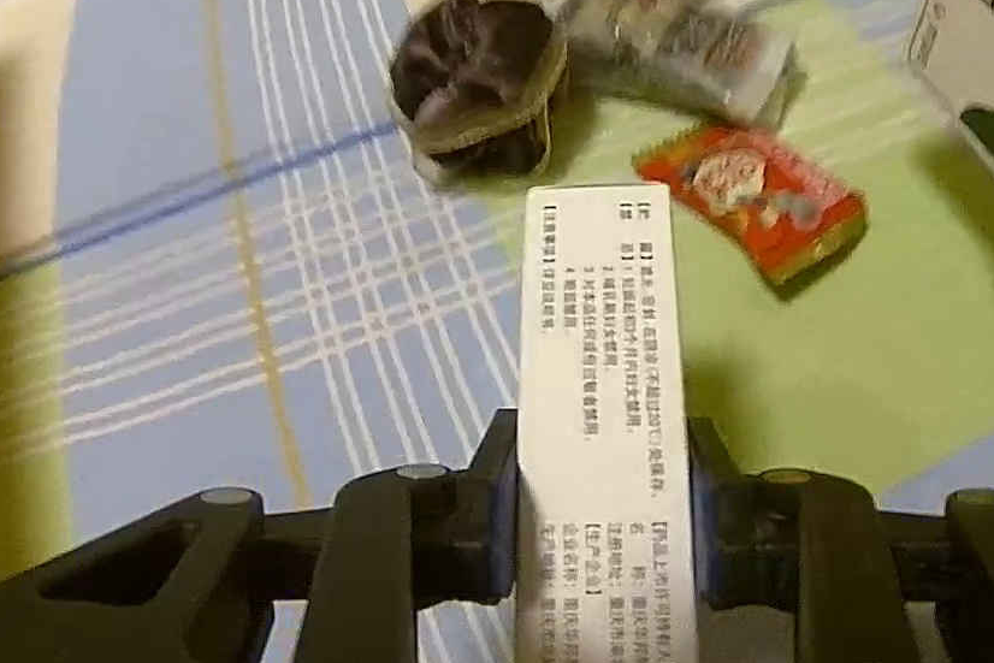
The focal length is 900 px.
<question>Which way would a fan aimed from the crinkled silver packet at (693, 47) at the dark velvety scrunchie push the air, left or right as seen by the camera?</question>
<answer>left</answer>
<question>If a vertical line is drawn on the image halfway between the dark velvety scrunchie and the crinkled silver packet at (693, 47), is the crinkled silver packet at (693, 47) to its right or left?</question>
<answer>right</answer>
